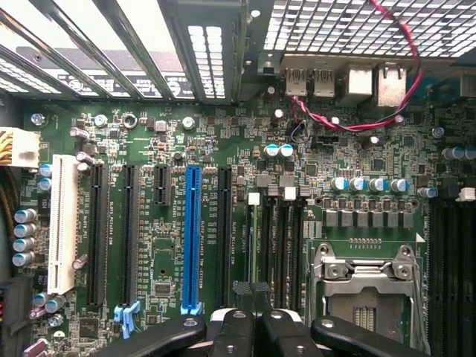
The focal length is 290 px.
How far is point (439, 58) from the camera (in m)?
0.165
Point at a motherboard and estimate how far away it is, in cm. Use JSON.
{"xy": [172, 207], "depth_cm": 19.5}
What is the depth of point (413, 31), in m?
0.138
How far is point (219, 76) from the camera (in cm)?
15.0
